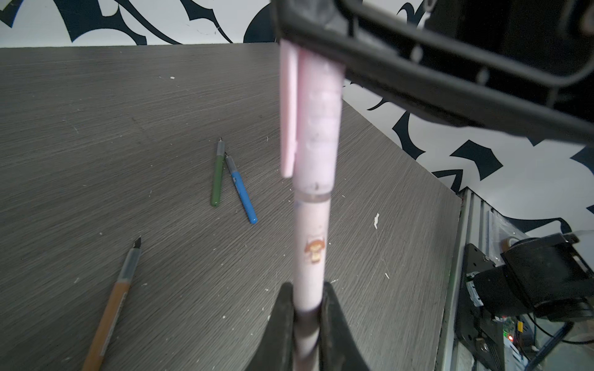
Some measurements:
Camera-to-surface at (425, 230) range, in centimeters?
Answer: 41.8
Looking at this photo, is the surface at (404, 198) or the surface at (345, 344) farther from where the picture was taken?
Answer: surface at (404, 198)
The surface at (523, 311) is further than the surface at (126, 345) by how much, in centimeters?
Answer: 11.5
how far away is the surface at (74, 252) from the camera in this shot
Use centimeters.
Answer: 20.0
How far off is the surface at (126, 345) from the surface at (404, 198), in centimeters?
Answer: 47.3
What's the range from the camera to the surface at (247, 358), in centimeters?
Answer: 20.2
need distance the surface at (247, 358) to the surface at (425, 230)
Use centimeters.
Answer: 37.7
